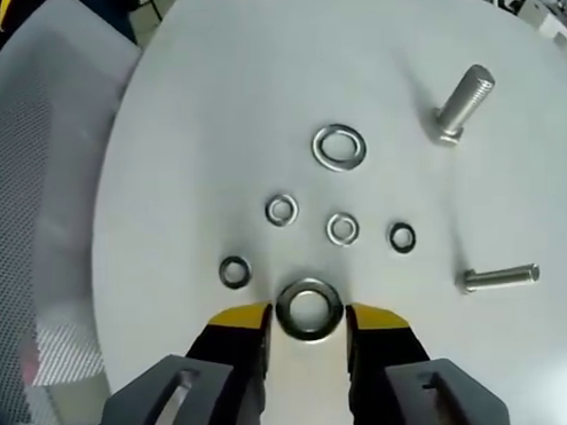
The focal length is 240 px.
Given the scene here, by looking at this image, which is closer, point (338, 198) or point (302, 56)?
point (338, 198)

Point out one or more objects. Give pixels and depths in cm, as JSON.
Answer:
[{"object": "large upright bolt", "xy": [463, 104], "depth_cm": 11.1}, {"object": "worktop", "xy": [210, 92], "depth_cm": 17.9}, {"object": "small upright bolt", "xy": [501, 278], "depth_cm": 8.5}, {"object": "large washer", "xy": [308, 311], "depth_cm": 12.7}]

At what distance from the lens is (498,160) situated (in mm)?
143

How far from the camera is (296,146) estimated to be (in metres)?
0.16

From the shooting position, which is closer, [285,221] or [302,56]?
[285,221]

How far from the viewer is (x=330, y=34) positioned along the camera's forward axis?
194mm

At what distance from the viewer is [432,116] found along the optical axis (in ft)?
0.52

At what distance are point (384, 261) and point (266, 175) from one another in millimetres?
89

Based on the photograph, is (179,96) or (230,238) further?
(179,96)

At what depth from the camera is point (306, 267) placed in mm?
134

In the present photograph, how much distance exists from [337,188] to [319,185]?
1.2 centimetres

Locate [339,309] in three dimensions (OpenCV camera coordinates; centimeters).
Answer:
(3.0, 5.5, 12.5)

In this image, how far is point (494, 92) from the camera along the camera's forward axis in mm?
166

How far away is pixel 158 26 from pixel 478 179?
1.389ft

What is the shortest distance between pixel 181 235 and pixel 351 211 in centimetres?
10.7

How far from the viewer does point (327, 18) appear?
206mm

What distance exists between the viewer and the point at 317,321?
4.91 inches

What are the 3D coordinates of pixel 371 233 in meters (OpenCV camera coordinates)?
(0.052, 0.013, 0.137)
